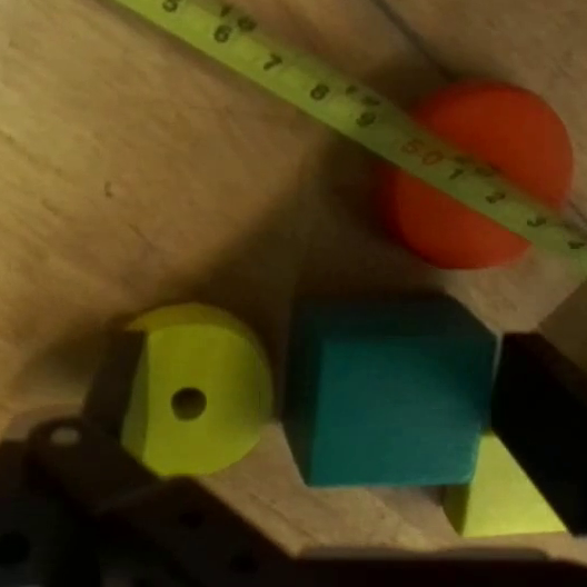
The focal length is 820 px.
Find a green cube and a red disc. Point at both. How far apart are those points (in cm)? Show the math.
Green cube: pixel (395, 404), depth ≈ 15.3 cm
Red disc: pixel (514, 131), depth ≈ 15.1 cm
Gap in the image plane ≈ 5.5 cm
Depth gap = 15.3 - 15.1 = 0.2 cm
Total distance = sqrt(gap in the image plane^2 + depth gap^2) = sqrt(5.5^2 + 0.2^2) = 5.5 cm
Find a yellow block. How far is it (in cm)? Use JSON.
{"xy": [504, 498], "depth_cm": 17.7}
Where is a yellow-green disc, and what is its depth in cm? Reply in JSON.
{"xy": [202, 397], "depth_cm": 16.2}
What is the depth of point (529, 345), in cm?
15.5
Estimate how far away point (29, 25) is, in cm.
14.5
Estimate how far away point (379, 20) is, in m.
0.151
